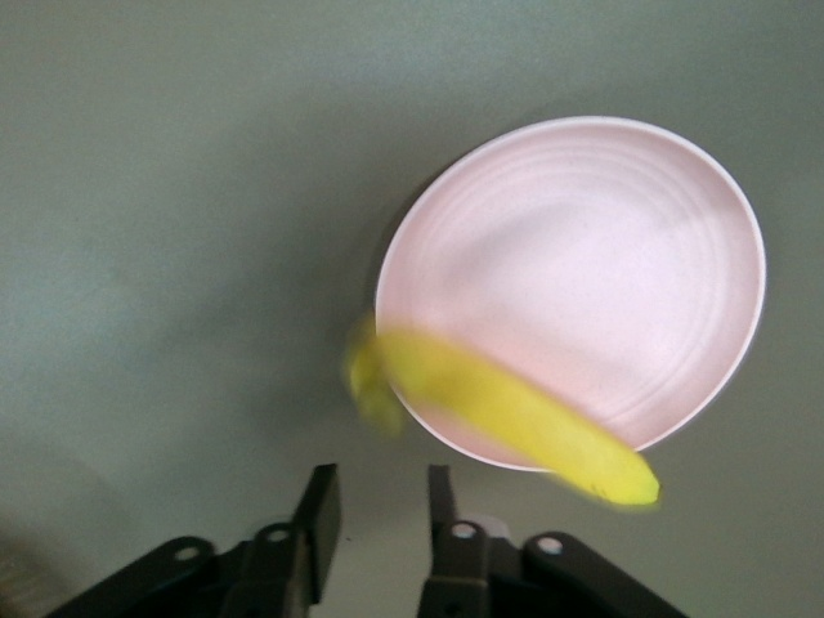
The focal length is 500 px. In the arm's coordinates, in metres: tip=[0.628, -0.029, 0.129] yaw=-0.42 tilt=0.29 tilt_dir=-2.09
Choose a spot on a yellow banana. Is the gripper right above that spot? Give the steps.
Yellow banana: pixel (433, 372)
Where the gripper would land: (398, 339)
Offset right in the image ≈ 0.018 m
Offset up in the image ≈ 0.013 m, after correcting for the viewing angle (in raw pixels, the point is below the landing spot)
Image right, in the arm's axes = (cos(yaw), sin(yaw)) = (cos(-0.42), sin(-0.42)) = (0.913, -0.408)
Image up, in the arm's axes = (-sin(yaw), cos(yaw)) = (0.408, 0.913)
Move = offset right * image right + offset up * image up = 0.018 * (0.913, -0.408) + 0.013 * (0.408, 0.913) = (0.022, 0.005) m
Goal = tip + move = (0.628, -0.029) + (0.022, 0.005) = (0.650, -0.024) m
Distance to move = sqrt(0.022^2 + 0.005^2) = 0.023 m
Lined up (within 0.02 m)? 0.023 >= 0.02, so no
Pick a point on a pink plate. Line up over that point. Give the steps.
Pink plate: pixel (587, 250)
Where the gripper would land: (398, 339)
Offset right in the image ≈ 0.101 m
Offset up in the image ≈ 0.044 m
Image right, in the arm's axes = (cos(yaw), sin(yaw)) = (cos(-0.42), sin(-0.42)) = (0.913, -0.408)
Image up, in the arm's axes = (-sin(yaw), cos(yaw)) = (0.408, 0.913)
Move = offset right * image right + offset up * image up = 0.101 * (0.913, -0.408) + 0.044 * (0.408, 0.913) = (0.110, -0.001) m
Goal = tip + move = (0.628, -0.029) + (0.110, -0.001) = (0.738, -0.030) m
Distance to move = sqrt(0.110^2 + (-0.001)^2) = 0.110 m
Lined up before moving (within 0.02 m)? 0.110 >= 0.02, so no
